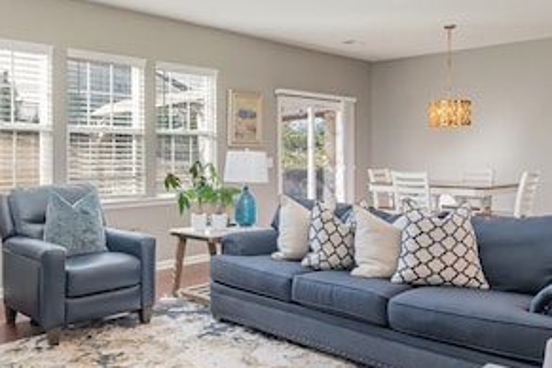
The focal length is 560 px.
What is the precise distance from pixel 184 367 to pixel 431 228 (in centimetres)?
161

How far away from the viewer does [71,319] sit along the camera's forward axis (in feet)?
11.4

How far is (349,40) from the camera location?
714 centimetres

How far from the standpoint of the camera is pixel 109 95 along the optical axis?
5.37 metres

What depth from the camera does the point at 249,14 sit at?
18.7ft

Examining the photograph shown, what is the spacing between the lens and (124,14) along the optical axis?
5400 millimetres

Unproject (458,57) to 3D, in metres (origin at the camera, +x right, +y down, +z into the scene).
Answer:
(2.50, -1.77, 7.85)

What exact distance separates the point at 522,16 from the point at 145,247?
15.1 ft

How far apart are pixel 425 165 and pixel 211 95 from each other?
11.7ft

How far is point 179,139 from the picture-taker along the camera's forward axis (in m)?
6.06

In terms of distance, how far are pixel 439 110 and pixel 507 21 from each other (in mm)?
1181

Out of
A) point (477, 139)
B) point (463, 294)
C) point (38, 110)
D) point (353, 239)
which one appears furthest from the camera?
point (477, 139)

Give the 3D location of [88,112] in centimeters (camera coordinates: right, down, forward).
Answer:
(-181, -69, 520)

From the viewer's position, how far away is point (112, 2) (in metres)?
5.15

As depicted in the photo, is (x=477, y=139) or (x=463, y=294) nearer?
(x=463, y=294)

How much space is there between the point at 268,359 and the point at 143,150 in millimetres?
3042

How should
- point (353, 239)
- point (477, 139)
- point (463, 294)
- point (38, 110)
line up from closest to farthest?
point (463, 294), point (353, 239), point (38, 110), point (477, 139)

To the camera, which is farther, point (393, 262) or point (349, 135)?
point (349, 135)

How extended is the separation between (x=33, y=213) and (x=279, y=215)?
5.94ft

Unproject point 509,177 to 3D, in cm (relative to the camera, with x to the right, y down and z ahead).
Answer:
(302, -10, 751)

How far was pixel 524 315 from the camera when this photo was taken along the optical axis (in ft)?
8.79

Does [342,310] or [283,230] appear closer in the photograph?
[342,310]

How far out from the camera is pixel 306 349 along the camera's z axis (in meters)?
3.49
